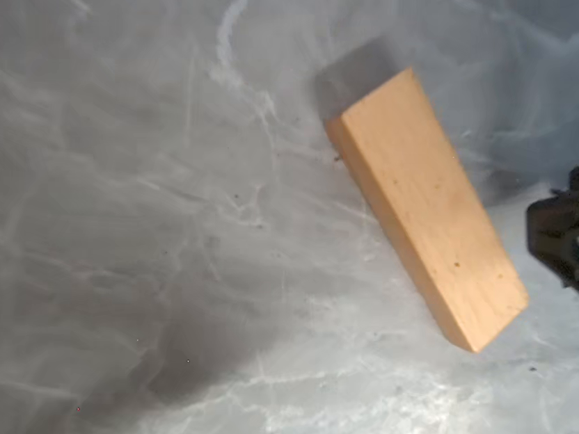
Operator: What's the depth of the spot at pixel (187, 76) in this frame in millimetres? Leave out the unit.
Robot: 127
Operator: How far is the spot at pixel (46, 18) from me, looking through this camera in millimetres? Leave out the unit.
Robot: 120
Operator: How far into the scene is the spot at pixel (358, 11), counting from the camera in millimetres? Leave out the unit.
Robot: 136
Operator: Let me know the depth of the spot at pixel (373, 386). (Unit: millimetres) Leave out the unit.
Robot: 137
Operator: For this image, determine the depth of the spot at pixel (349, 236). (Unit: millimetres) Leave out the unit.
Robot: 136
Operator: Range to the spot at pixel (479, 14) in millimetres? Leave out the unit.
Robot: 145
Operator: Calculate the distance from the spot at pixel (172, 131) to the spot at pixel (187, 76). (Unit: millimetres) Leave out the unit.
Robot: 14
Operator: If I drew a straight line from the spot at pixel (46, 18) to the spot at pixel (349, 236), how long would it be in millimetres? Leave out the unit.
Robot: 87
